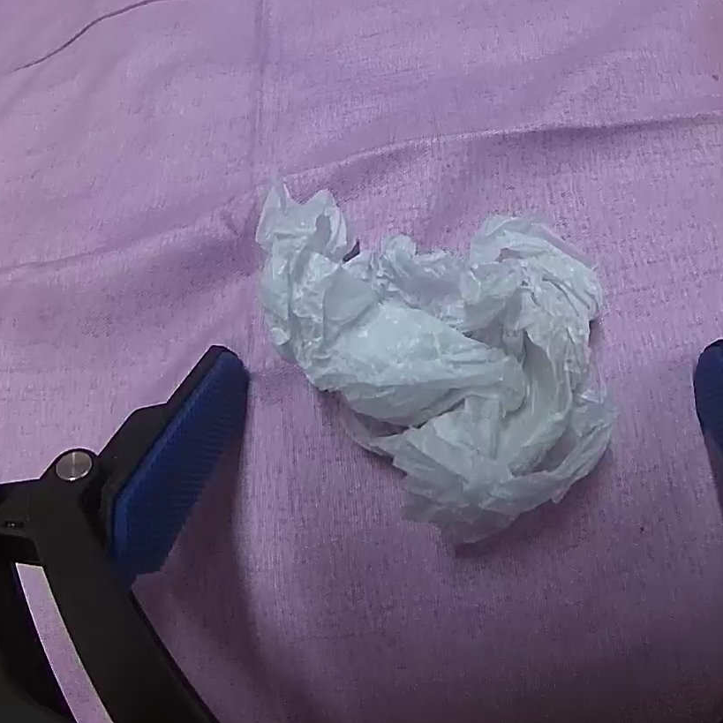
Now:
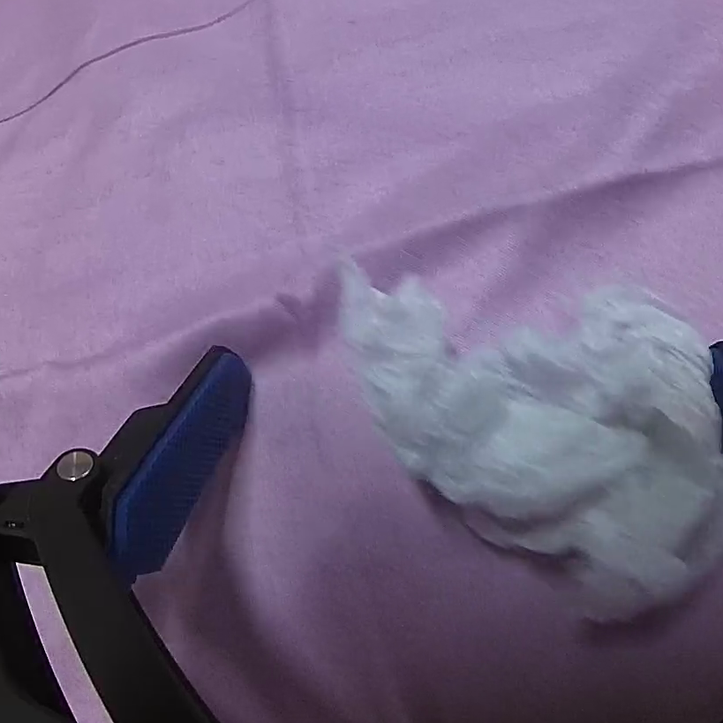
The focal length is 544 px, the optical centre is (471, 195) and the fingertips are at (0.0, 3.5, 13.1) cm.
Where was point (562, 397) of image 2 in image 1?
[434, 307]
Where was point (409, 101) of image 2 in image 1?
[369, 56]
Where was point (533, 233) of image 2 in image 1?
[453, 171]
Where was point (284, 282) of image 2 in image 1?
[229, 202]
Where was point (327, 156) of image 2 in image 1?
[289, 101]
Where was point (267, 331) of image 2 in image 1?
[210, 243]
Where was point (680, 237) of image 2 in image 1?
[604, 190]
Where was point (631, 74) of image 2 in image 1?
[585, 44]
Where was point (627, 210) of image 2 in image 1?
[553, 159]
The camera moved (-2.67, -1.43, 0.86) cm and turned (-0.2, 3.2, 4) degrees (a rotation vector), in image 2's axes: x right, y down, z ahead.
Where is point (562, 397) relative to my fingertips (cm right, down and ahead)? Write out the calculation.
Same point in image 1: (434, 307)
Lens distortion: small
With the camera's turn undone = (434, 307) rotated by (0.2, -3.2, -4) degrees = (411, 309)
Parallax in x = 411 - 562 = -151 px
Pixels from centre = 411 - 471 = -60 px
Depth = (focal length * move right - pixels from centre * move ahead) / parallax = (544 * (-2.67) - (-60) * 0.86) / (-151) = (-1452.48 - (-51.6)) / (-151) = -1400.88 / (-151) = 9.3 cm
Right of the camera ≈ 1.6 cm
Down from the camera ≈ 3.7 cm
Offset = (right, down, depth) - fingertips = (1.6, 3.7, 9.3) - (0.0, 3.5, 13.1) = (1.6, 0.2, -3.8) cm
Would the fingertips close on that exact spot? maybe
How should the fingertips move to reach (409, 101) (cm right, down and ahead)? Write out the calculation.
Same point in image 1: (369, 56)
Lens distortion: small
With the camera's turn undone = (369, 56) rotated by (0.2, -3.2, -4) degrees = (327, 61)
Parallax in x = 327 - 409 = -82 px
Pixels from centre = 327 - 471 = -144 px
Depth = (focal length * move right - pixels from centre * move ahead) / parallax = (544 * (-2.67) - (-144) * 0.86) / (-82) = (-1452.48 - (-123.84)) / (-82) = -1328.64 / (-82) = 16.2 cm
Right of the camera = (x - centre x) * depth / focal length = (409 - 471) * 16.2 / 544 = -1.8 cm
Down from the camera = (y - centre y) * depth / focal length = (101 - 195) * 16.2 / 544 = -2.8 cm
Offset = (right, down, depth) - fingertips = (-1.8, -2.8, 16.2) - (0.0, 3.5, 13.1) = (-1.8, -6.3, 3.1) cm
Would the fingertips close on that exact spot? no
